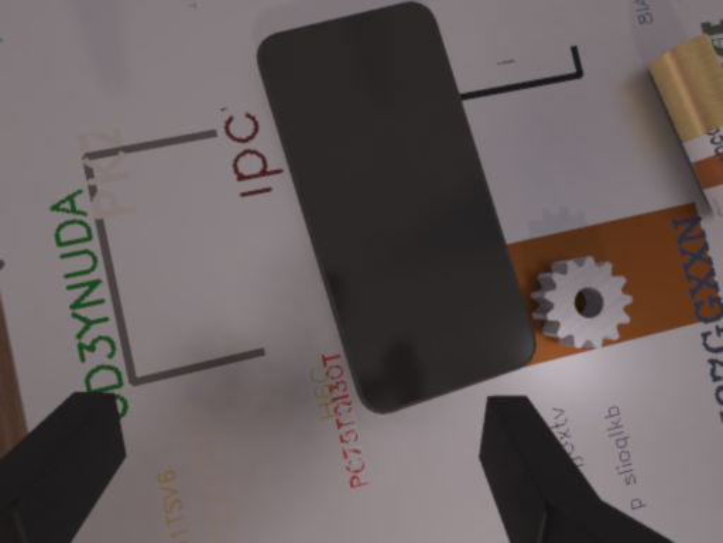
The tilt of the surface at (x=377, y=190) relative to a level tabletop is 0 degrees.
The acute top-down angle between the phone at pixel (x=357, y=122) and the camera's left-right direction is 73 degrees.
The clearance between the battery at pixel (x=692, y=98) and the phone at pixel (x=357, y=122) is 3.2 inches.
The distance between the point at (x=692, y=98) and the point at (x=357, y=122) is 5.2 inches.
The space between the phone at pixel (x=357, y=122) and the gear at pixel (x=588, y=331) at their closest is 0.2 inches.
